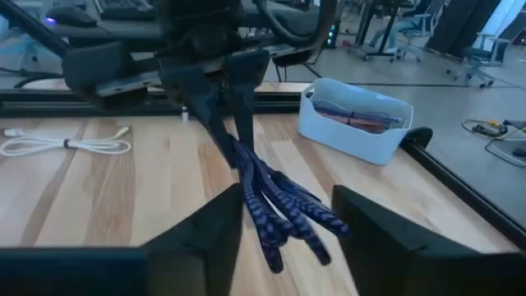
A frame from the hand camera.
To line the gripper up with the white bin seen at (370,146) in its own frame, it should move 17.5cm right and 10.4cm down.
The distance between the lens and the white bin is 46.7cm.
